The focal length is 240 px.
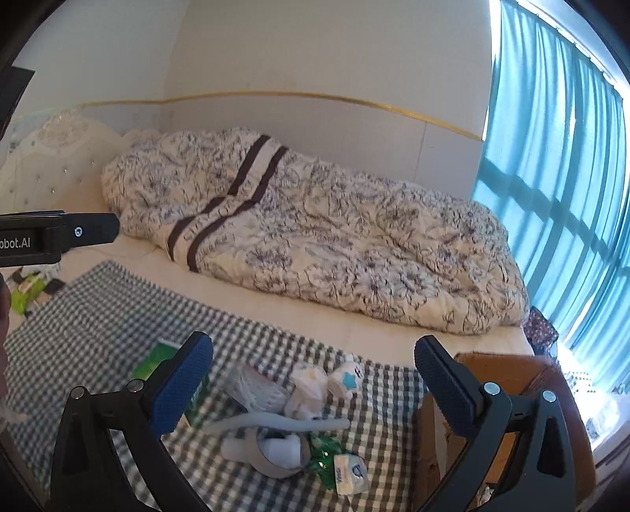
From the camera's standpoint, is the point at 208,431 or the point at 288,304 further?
the point at 288,304

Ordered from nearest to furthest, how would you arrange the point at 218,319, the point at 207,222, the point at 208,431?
the point at 208,431 < the point at 218,319 < the point at 207,222

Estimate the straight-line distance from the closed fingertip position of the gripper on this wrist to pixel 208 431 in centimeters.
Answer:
24.6

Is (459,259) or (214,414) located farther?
(459,259)

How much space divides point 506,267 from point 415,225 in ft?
1.044

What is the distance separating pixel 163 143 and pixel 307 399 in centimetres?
106.5

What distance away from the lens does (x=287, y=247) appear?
0.619 meters

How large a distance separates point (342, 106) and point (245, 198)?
71.8 centimetres

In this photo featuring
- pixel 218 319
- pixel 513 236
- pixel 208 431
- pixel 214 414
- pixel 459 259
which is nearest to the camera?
pixel 208 431

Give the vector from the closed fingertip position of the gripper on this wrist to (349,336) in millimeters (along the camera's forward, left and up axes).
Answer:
(348, -69, -108)

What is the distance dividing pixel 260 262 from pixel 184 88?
152.5 cm

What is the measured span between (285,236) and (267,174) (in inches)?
13.46

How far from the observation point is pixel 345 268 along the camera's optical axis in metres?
0.551

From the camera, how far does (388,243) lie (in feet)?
2.258

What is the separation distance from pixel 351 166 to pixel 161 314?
3.519 feet

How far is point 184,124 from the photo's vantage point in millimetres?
1251

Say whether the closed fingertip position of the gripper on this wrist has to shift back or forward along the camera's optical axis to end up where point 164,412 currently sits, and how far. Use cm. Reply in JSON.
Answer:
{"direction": "back", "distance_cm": 7.0}

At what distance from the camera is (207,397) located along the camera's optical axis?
0.301m

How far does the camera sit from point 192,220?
2.144ft

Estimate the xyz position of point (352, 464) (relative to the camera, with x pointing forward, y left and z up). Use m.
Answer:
(0.194, -0.041, -0.214)

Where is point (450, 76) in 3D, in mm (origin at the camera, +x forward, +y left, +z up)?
(804, -688, 949)

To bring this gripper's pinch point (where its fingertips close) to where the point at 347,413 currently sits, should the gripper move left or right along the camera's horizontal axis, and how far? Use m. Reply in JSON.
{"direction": "right", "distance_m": 0.050}

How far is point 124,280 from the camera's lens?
48.2 centimetres

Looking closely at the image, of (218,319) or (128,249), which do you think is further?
(128,249)

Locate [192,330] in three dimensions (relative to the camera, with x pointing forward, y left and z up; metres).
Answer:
(0.413, 0.234, -0.126)

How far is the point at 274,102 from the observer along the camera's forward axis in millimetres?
1091

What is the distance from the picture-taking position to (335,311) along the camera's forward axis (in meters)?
0.542
